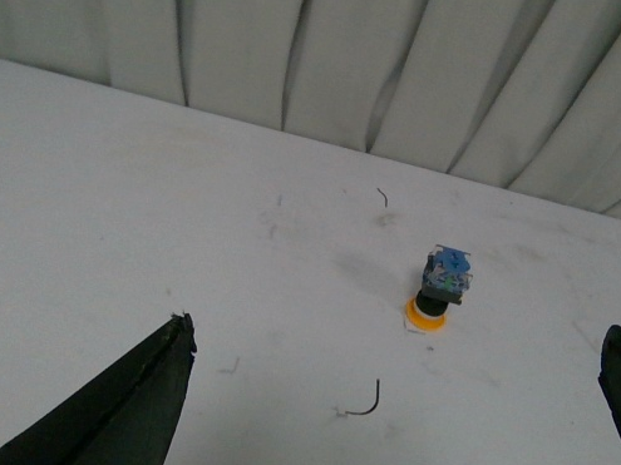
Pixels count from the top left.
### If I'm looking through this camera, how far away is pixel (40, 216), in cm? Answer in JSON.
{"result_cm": 46.3}

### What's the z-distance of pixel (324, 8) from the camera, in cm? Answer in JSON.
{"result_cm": 50.8}

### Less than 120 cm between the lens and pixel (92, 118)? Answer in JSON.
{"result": true}

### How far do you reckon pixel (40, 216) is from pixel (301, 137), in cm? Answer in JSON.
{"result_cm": 31.4}

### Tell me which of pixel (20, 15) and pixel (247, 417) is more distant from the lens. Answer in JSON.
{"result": "pixel (20, 15)"}

